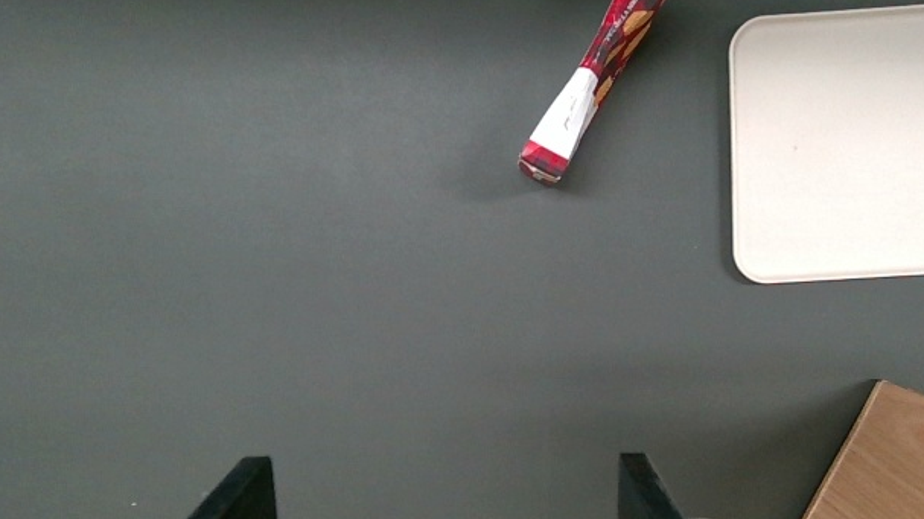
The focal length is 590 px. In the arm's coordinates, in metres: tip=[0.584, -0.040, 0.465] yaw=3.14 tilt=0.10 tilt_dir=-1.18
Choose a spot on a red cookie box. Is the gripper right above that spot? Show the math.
Red cookie box: at (600, 63)
Where the gripper would land: (488, 288)
Offset right in the picture ~ 0.100 m
Offset up in the picture ~ 0.199 m
Picture right, in the arm's axes = (cos(yaw), sin(yaw)) = (cos(3.14), sin(3.14)) = (-1.000, 0.002)
Picture up, in the arm's axes = (-sin(yaw), cos(yaw)) = (-0.002, -1.000)
Move = offset right * picture right + offset up * picture up = 0.100 * (-1.000, 0.002) + 0.199 * (-0.002, -1.000) = (-0.100, -0.199) m
Goal = tip + move = (0.584, -0.040) + (-0.100, -0.199) = (0.484, -0.239) m
Length of the move = sqrt((-0.100)**2 + (-0.199)**2) = 0.223 m
Lined up (within 0.02 m)? 0.223 >= 0.02, so no
